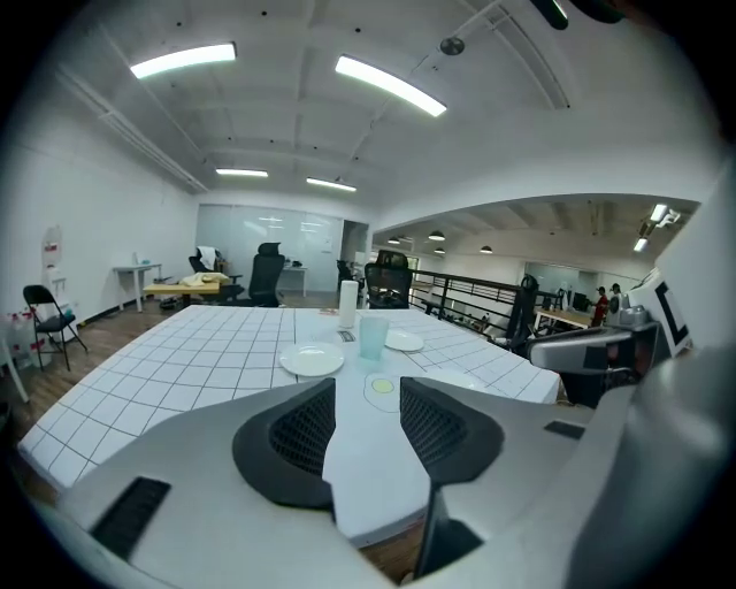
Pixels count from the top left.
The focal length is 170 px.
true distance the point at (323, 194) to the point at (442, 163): 3.47 meters
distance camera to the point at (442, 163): 2.91 meters
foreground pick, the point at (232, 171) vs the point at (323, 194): The point at (232, 171)
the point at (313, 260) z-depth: 5.11 meters
